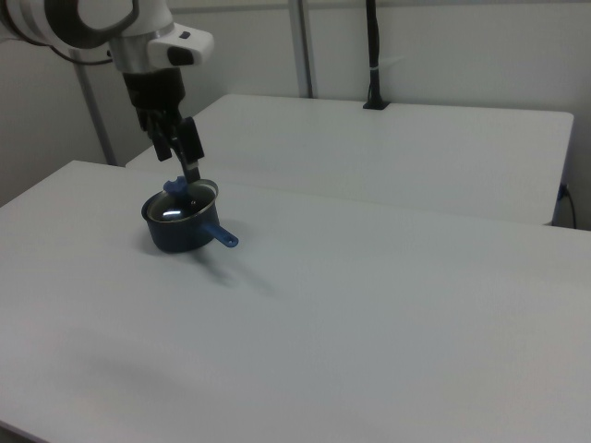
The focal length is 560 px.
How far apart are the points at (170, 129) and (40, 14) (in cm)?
22.4
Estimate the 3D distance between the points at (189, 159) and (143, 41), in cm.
16.1
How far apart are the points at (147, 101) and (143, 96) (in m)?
0.007
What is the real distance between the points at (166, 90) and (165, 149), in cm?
14.6
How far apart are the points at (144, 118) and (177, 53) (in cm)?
17.4
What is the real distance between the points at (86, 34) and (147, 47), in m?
0.10
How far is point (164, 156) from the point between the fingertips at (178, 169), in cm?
4.4
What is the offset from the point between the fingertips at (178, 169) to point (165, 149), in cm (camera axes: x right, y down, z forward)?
-2.4, -3.4, 2.1
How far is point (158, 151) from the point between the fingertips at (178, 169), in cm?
4.7
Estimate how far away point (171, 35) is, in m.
0.71
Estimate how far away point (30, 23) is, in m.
0.61
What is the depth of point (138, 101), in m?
0.75
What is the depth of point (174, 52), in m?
0.70
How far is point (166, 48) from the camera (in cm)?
69.8
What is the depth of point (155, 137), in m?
0.85
